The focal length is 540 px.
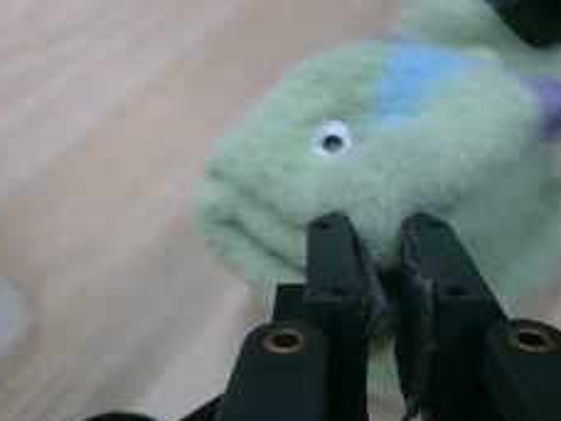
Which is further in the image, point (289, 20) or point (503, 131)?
point (289, 20)

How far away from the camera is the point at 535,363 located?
59 millimetres

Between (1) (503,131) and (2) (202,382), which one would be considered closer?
(1) (503,131)

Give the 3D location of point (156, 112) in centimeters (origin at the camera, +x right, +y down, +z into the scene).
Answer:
(-4.8, -3.8, 21.5)

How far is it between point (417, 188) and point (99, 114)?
15.7 centimetres

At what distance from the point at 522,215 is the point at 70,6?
23.0cm

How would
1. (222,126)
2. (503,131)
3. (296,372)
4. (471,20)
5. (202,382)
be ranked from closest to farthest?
1. (296,372)
2. (503,131)
3. (471,20)
4. (202,382)
5. (222,126)

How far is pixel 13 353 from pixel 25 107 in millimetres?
106

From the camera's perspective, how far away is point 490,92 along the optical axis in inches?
4.00

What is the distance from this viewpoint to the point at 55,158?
20.7cm

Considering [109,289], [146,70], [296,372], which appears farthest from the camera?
[146,70]

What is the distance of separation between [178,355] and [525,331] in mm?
112

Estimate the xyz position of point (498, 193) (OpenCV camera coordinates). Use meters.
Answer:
(0.048, -0.004, 0.112)

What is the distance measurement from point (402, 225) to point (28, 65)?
20.3cm

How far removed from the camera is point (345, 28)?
9.11 inches

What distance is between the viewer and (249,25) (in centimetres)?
24.0

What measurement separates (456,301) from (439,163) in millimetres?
36

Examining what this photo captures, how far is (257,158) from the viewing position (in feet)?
0.36

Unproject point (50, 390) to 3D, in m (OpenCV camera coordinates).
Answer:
(-0.064, 0.050, 0.155)

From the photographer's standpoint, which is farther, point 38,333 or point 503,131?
point 38,333

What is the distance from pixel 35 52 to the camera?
0.24 m

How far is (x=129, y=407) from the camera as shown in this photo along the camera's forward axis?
15.0 cm

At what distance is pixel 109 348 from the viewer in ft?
0.53
